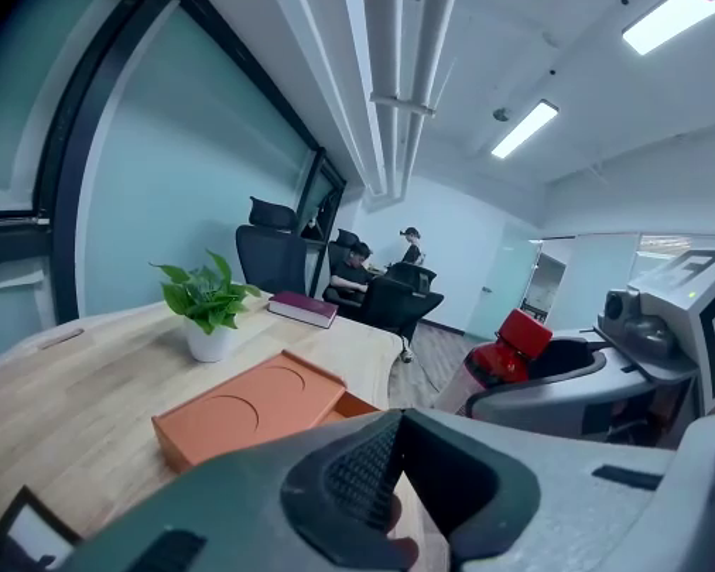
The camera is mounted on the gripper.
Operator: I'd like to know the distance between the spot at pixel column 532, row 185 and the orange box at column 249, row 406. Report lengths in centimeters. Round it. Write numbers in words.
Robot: four hundred eighty-one centimetres
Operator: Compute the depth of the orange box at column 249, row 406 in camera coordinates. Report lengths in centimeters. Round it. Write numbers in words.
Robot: twenty-five centimetres
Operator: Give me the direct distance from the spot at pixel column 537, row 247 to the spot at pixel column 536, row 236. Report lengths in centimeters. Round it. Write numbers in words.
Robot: twenty-two centimetres
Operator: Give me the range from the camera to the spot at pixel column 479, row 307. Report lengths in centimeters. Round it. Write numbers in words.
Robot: three hundred forty-six centimetres
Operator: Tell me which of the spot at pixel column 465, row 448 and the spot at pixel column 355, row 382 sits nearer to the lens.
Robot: the spot at pixel column 465, row 448
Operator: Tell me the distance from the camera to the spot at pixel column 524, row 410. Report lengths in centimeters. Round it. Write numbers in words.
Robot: seven centimetres
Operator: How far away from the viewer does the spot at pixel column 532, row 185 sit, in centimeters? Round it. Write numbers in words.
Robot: three hundred two centimetres
